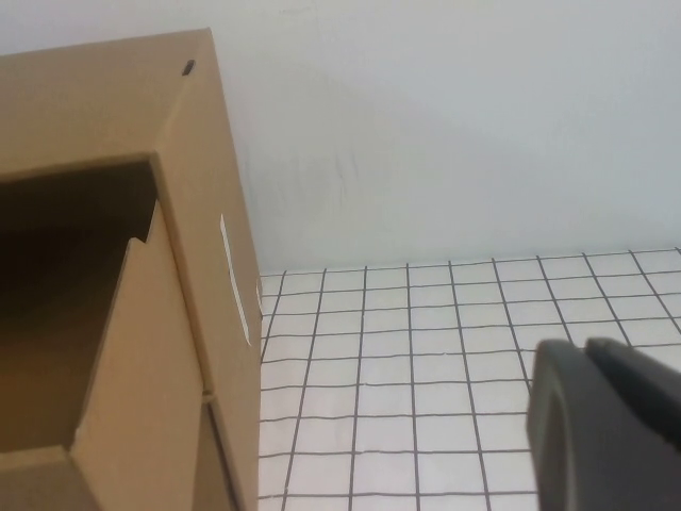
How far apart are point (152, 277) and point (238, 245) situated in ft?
0.917

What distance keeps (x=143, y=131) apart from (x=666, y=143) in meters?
0.532

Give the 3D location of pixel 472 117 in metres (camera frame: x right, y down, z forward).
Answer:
(0.141, -0.145, 0.645)

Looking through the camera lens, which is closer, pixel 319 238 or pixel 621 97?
pixel 621 97

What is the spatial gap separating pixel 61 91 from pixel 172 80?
0.078 metres

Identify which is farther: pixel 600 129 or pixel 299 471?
pixel 600 129

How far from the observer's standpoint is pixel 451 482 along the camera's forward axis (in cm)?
45.7

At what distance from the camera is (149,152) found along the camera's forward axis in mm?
309

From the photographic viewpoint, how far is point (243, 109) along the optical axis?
65.7 cm

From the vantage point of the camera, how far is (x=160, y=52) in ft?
1.702

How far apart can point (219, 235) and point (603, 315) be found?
1.208ft

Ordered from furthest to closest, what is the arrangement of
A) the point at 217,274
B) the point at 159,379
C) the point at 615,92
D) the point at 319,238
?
the point at 319,238 → the point at 615,92 → the point at 217,274 → the point at 159,379

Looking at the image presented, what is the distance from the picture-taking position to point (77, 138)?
0.334 meters

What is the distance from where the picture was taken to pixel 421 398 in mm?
535

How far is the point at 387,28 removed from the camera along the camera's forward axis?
0.604 metres

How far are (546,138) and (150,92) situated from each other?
0.413 m

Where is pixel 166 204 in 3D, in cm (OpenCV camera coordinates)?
(-8.2, -2.9, 31.8)

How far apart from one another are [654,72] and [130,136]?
0.506 meters

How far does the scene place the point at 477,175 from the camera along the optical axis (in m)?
0.678

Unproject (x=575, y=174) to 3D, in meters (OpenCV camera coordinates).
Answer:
(0.251, -0.092, 0.668)

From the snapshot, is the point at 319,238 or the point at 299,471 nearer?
the point at 299,471

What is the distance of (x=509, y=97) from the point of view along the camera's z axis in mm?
631

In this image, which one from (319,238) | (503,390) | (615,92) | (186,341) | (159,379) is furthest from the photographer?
(319,238)
